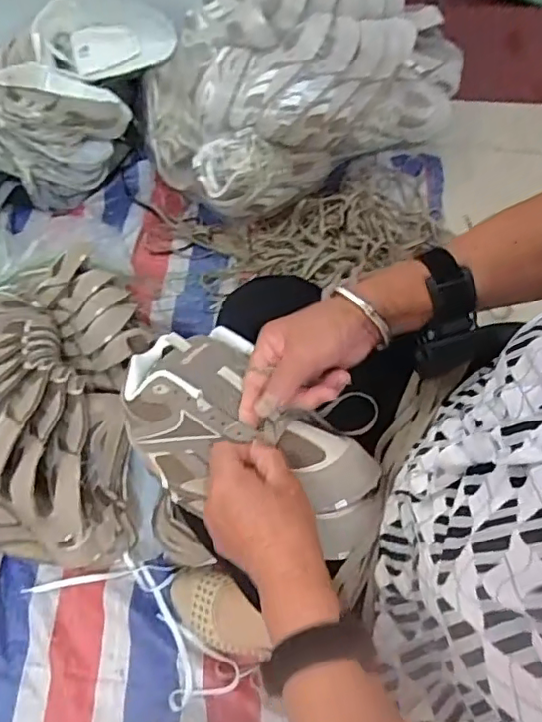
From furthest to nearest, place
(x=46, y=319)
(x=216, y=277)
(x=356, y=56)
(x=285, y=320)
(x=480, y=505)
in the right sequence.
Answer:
(x=216, y=277) > (x=356, y=56) > (x=46, y=319) > (x=285, y=320) > (x=480, y=505)

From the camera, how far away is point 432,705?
372 mm

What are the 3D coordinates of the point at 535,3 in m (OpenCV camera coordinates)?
(0.671, -0.909, 1.464)

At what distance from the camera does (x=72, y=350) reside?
2.870 feet

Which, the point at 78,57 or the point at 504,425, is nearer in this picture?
the point at 504,425

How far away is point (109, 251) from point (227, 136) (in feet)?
0.975

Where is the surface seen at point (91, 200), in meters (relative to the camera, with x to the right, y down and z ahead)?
(-0.377, -0.336, 1.166)

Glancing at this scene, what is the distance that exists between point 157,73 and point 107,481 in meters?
0.837

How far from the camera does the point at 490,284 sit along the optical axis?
440 mm

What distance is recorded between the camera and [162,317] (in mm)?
1003

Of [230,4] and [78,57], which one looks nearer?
[230,4]

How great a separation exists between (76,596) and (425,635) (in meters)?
0.611

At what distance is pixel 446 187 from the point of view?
44.89 inches

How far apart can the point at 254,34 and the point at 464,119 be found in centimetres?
50.6

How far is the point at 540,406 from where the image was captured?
300 mm

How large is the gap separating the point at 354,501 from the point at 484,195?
2.995 feet

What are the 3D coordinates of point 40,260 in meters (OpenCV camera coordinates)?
(-0.413, -0.180, 0.989)

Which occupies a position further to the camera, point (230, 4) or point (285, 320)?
point (230, 4)

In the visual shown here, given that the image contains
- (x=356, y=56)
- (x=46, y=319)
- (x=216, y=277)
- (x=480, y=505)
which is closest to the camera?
(x=480, y=505)

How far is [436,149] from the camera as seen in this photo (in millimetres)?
1161

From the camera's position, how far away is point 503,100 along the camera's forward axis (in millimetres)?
1244

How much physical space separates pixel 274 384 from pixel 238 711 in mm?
504

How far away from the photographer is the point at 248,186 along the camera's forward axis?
1014 mm
